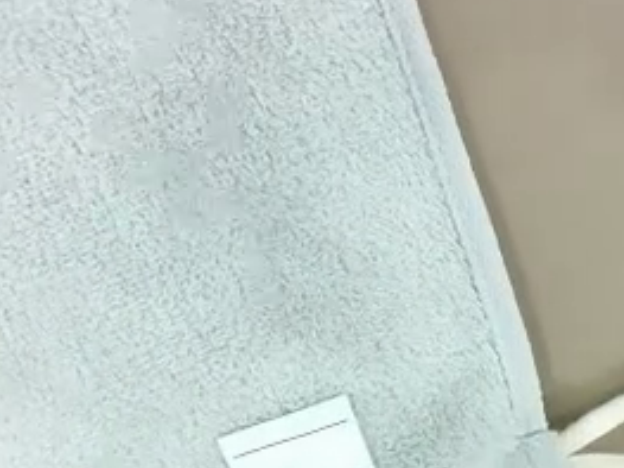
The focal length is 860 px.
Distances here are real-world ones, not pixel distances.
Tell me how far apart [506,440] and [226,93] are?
0.103m

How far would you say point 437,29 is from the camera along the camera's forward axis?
0.177 m

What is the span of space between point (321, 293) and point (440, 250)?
0.091 feet

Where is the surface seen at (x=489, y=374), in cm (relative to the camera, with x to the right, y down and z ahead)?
(4.1, 3.2, 19.3)

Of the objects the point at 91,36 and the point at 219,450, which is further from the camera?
the point at 219,450

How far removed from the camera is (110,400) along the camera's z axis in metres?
0.193

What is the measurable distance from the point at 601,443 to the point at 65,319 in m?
0.132

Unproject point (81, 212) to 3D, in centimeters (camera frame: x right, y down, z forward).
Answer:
(-5.0, -0.5, 18.4)

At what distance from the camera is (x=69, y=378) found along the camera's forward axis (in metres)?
0.192

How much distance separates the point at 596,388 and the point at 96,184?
0.125 meters

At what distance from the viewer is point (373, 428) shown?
196 mm

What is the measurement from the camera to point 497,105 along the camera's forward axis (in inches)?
7.11

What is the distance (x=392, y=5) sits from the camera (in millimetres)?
176

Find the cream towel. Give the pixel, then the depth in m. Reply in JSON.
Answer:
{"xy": [81, 176], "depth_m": 0.182}

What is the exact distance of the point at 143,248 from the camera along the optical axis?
0.186 metres

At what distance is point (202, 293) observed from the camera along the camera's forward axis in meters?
0.188
